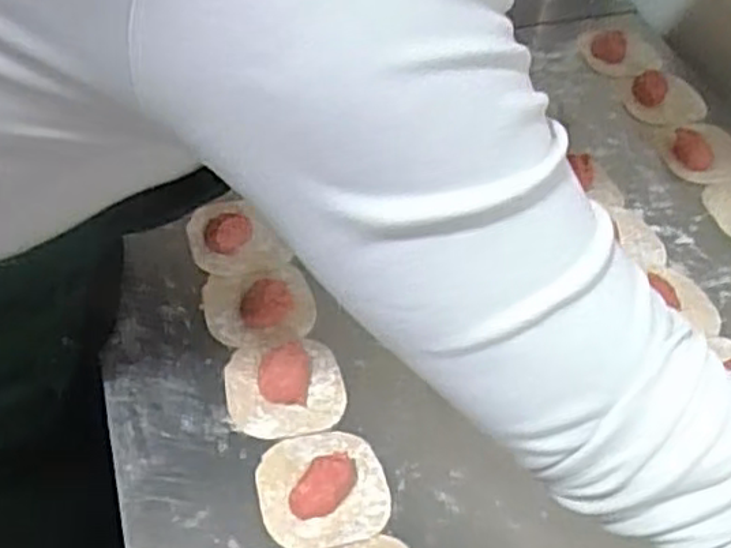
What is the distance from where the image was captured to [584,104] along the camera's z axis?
78.8 centimetres

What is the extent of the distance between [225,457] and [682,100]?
53.8 centimetres

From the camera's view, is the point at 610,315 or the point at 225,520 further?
the point at 225,520

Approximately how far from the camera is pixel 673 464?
32.0 centimetres

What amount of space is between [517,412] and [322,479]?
0.23 meters

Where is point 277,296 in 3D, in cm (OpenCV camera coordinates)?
(-6.3, 1.6, 60.5)

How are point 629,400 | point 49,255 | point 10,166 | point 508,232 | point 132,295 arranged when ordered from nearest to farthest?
point 508,232 → point 629,400 → point 10,166 → point 49,255 → point 132,295

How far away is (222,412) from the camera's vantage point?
0.56 metres

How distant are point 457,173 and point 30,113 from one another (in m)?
0.17

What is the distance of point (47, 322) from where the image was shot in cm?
51.7

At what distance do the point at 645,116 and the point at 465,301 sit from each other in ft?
1.84

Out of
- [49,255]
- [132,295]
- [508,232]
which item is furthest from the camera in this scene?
[132,295]

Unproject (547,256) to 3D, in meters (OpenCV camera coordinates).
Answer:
(0.063, -0.006, 0.288)

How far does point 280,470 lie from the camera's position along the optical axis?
1.748 ft

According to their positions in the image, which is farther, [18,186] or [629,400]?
[18,186]

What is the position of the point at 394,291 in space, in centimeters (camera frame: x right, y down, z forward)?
(1.0, 0.6, 29.7)

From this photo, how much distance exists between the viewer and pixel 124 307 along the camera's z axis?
0.61 metres

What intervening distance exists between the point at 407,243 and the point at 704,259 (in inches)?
18.21

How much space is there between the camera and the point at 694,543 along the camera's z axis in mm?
342

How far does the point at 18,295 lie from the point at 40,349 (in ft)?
0.23

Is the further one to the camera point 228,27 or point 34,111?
point 34,111

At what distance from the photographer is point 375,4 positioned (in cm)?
24.8

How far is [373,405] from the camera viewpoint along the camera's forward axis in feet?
1.84
